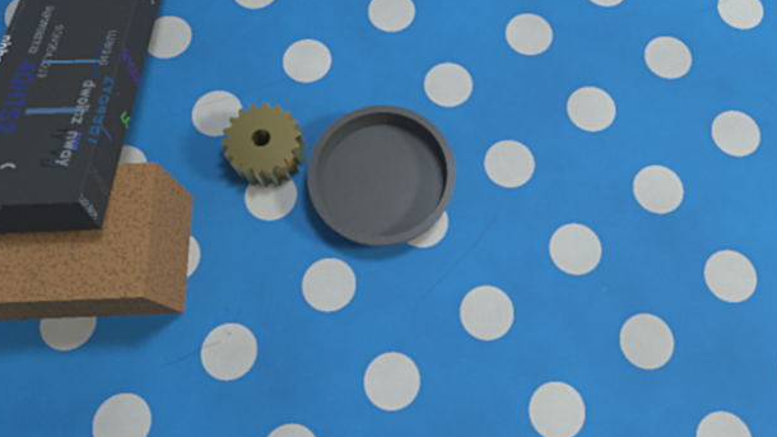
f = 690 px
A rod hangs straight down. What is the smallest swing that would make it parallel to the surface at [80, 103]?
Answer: 75 degrees
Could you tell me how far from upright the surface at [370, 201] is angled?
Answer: 90 degrees
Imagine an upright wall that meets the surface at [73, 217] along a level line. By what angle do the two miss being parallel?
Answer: 15 degrees
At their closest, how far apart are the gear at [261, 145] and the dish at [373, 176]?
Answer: 0.6 cm
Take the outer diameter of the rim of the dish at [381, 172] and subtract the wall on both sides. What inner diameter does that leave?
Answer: 6.6 cm
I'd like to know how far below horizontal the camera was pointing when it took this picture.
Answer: 74 degrees
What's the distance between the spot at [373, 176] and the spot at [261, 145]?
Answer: 6.2 cm
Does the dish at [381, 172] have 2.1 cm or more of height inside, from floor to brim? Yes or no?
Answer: no
